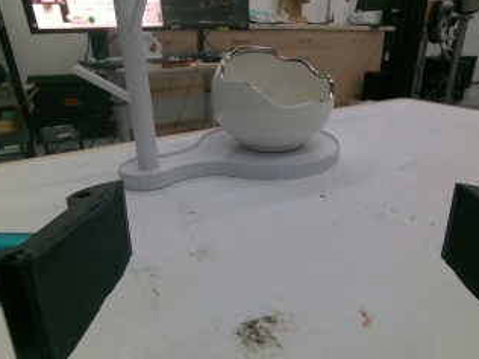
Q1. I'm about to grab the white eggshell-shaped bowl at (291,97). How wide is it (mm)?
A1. around 128 mm

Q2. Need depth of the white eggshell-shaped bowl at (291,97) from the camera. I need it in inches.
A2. around 15.9 in

